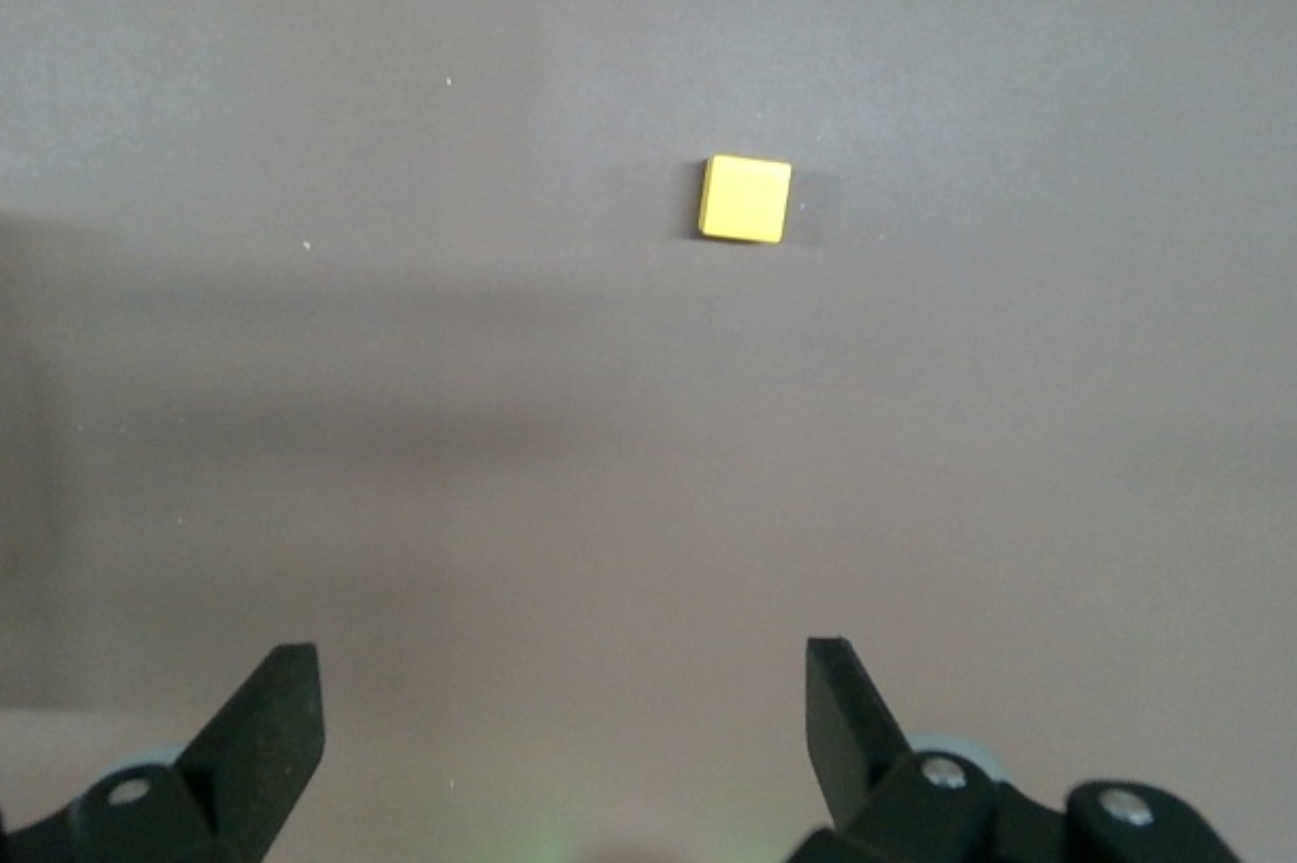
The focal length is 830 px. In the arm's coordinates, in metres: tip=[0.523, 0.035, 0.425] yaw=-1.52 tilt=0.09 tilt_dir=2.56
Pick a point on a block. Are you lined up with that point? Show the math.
Block: pixel (746, 195)
Where the gripper would land: (629, 324)
Error right in the picture ≈ 0.077 m
Error up in the picture ≈ 0.089 m
Picture right, in the arm's axes = (cos(yaw), sin(yaw)) = (cos(-1.52), sin(-1.52)) = (0.051, -0.999)
Picture up, in the arm's axes = (-sin(yaw), cos(yaw)) = (0.999, 0.051)
Move = error right × picture right + error up × picture up = 0.077 × (0.051, -0.999) + 0.089 × (0.999, 0.051) = (0.093, -0.072) m
Goal = tip + move = (0.523, 0.035) + (0.093, -0.072) = (0.616, -0.037) m
Length of the move = √(0.093² + (-0.072)²) = 0.118 m
Lined up (within 0.02 m)? 0.118 ≥ 0.02, so no
